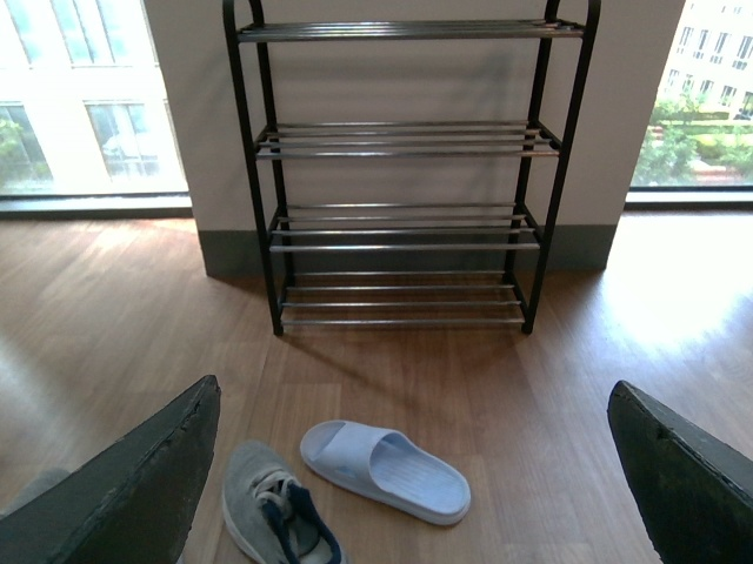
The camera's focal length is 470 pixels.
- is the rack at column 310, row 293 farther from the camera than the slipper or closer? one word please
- farther
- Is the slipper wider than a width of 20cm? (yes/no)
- no
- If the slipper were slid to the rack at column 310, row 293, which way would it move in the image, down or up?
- up
